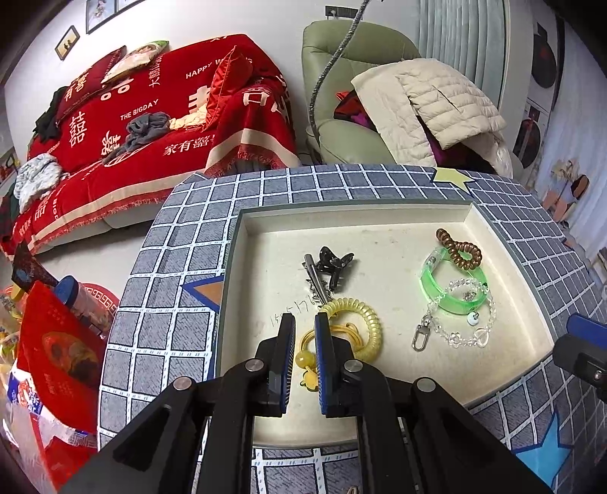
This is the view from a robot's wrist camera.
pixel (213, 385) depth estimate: 73 mm.
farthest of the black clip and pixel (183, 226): Pixel (183, 226).
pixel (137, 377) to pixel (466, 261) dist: 326 mm.
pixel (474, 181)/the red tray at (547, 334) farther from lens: Not in view.
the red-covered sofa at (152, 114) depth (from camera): 890 mm.
